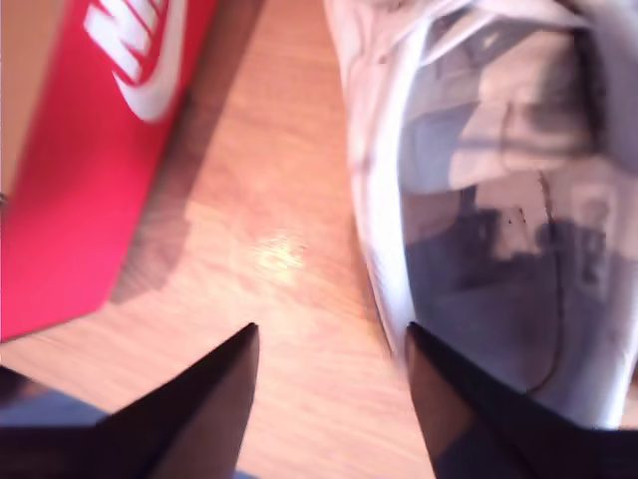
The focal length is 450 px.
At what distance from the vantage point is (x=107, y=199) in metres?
0.202

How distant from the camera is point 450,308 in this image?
7.78 inches

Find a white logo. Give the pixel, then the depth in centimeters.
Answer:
[153,102], 20.1 centimeters

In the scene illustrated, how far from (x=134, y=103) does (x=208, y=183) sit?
0.186ft

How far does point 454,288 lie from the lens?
0.650 ft

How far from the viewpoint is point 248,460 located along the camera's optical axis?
0.243 metres

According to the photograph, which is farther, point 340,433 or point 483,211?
point 340,433

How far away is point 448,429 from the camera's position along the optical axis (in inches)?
3.88

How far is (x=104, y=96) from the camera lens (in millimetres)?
171

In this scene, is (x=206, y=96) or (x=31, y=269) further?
(x=206, y=96)

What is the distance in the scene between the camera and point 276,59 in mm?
220

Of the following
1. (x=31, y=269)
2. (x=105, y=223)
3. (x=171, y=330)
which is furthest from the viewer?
(x=171, y=330)

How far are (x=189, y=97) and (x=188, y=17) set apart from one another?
0.043m

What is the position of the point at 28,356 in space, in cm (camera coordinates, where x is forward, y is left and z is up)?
(27.4, 17.8, -7.1)

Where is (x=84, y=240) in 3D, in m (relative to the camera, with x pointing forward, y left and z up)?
(0.201, 0.106, -0.001)

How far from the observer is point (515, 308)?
19.0cm

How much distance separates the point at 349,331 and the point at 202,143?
12.1 cm

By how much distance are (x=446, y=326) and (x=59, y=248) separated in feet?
0.542
